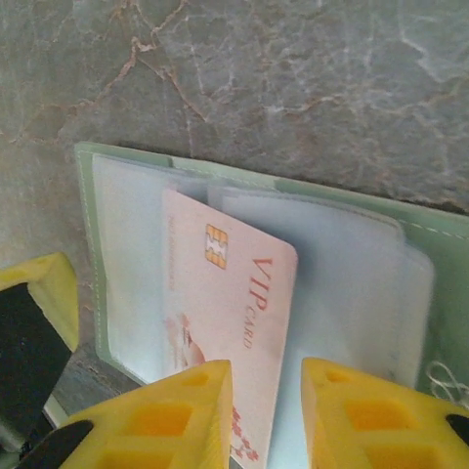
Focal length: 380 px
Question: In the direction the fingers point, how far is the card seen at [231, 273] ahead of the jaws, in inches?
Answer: 1.1 in forward.

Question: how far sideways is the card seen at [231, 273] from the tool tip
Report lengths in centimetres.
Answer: Estimate: 1.0 cm to the left.

